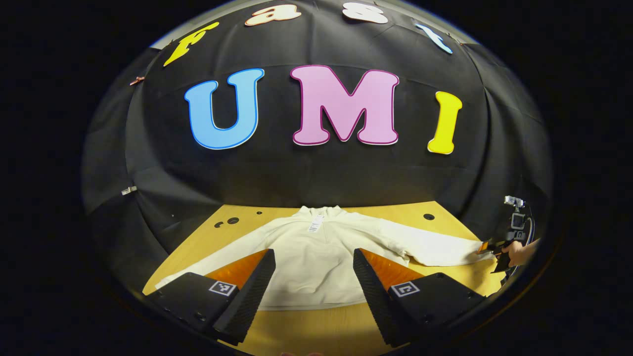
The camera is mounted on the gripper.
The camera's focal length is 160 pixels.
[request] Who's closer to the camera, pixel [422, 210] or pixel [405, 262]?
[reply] Pixel [405, 262], by the look of it.
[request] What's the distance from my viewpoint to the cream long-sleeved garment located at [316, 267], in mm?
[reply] About 367 millimeters from the camera.
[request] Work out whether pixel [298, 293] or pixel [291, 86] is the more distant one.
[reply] It's pixel [291, 86].
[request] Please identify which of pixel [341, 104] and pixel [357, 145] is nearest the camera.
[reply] Pixel [341, 104] is in front.
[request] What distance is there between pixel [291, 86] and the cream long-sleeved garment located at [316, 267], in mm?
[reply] I'd say 604 millimeters.
